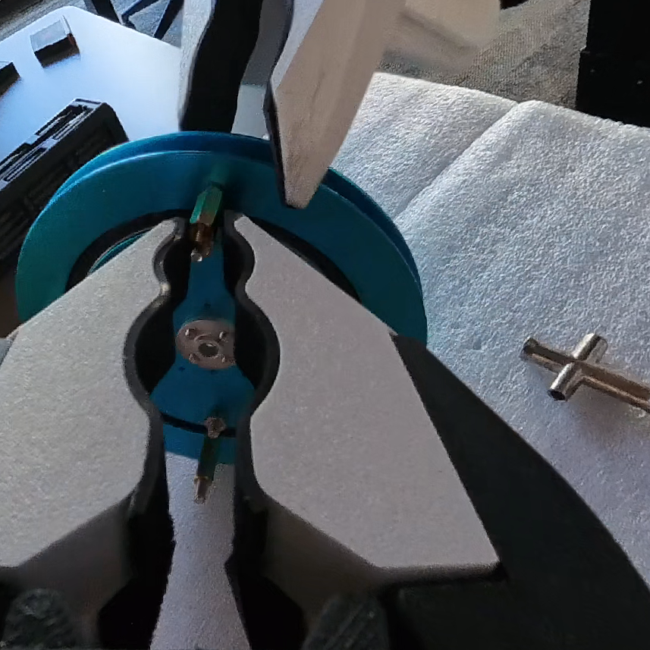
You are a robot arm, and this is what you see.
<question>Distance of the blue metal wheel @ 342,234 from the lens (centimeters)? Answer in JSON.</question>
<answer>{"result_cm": 15.7}</answer>
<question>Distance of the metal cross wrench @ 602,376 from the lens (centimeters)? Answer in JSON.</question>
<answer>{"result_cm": 20.9}</answer>
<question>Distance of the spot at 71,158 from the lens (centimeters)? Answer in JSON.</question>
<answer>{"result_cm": 33.1}</answer>
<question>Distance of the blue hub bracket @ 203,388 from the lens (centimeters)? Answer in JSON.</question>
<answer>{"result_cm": 18.7}</answer>
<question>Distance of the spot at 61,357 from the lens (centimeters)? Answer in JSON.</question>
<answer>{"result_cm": 8.6}</answer>
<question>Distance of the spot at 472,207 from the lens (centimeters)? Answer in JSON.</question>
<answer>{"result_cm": 27.5}</answer>
